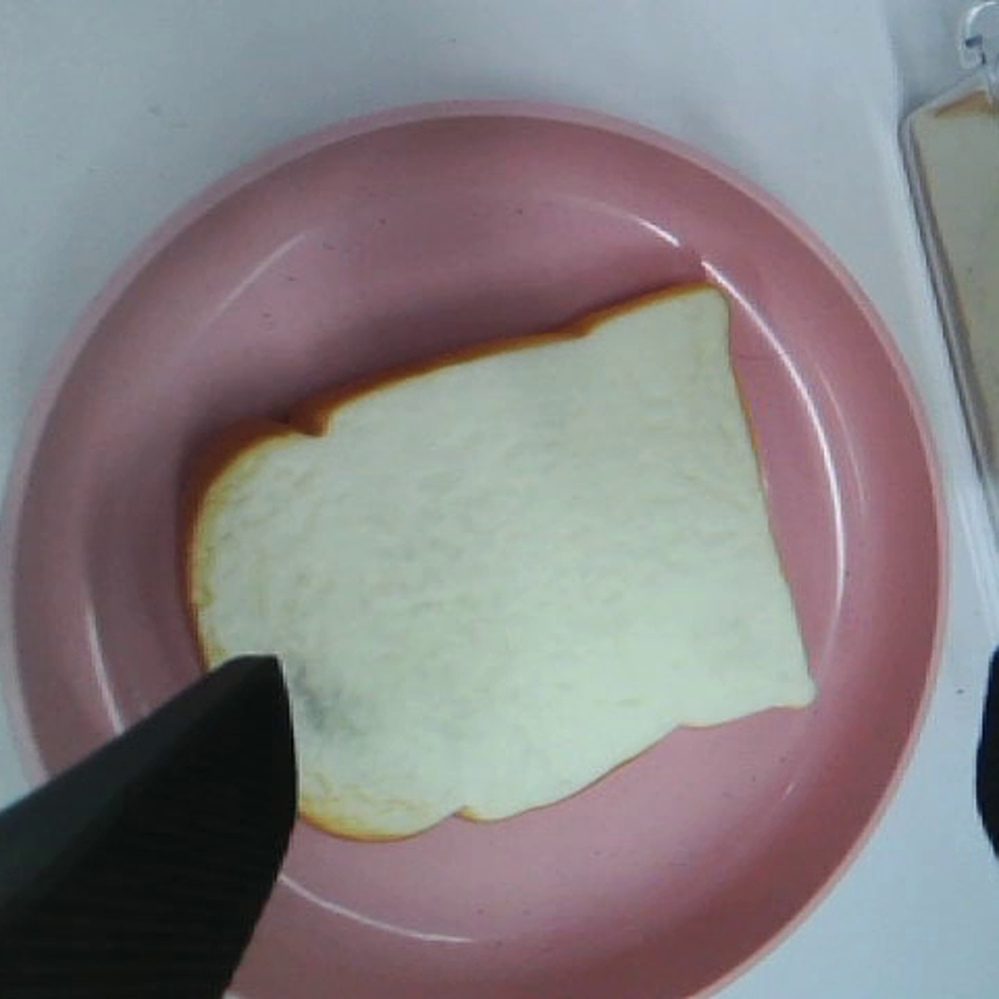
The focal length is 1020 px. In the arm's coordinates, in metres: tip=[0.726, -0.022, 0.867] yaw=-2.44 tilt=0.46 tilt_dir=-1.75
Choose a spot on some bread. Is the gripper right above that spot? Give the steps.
Bread: pixel (506, 573)
Going straight down, the gripper lands at: (453, 566)
Gap right in the image ~ 0.011 m
Gap up in the image ~ -0.003 m
Image right, in the arm's axes = (cos(yaw), sin(yaw)) = (cos(-2.44), sin(-2.44)) = (-0.764, -0.645)
Image up, in the arm's axes = (-sin(yaw), cos(yaw)) = (0.645, -0.764)
Move = gap right * image right + gap up * image up = 0.011 * (-0.764, -0.645) + (-0.003) * (0.645, -0.764) = (-0.010, -0.005) m
New position = tip + move = (0.726, -0.022) + (-0.010, -0.005) = (0.716, -0.027) m
Length of the move = sqrt((-0.010)**2 + (-0.005)**2) = 0.011 m
Lined up (within 0.02 m)? 0.011 < 0.02, so yes
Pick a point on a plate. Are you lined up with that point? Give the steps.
Plate: pixel (411, 234)
Going straight down, the gripper lands at: (453, 566)
Gap right in the image ~ -0.006 m
Gap up in the image ~ 0.070 m
Image right, in the arm's axes = (cos(yaw), sin(yaw)) = (cos(-2.44), sin(-2.44)) = (-0.764, -0.645)
Image up, in the arm's axes = (-sin(yaw), cos(yaw)) = (0.645, -0.764)
Move = gap right * image right + gap up * image up = -0.006 * (-0.764, -0.645) + 0.070 * (0.645, -0.764) = (0.050, -0.050) m
New position = tip + move = (0.726, -0.022) + (0.050, -0.050) = (0.776, -0.072) m
Length of the move = sqrt(0.050**2 + (-0.050)**2) = 0.071 m
Lined up (within 0.02 m)? 0.071 >= 0.02, so no
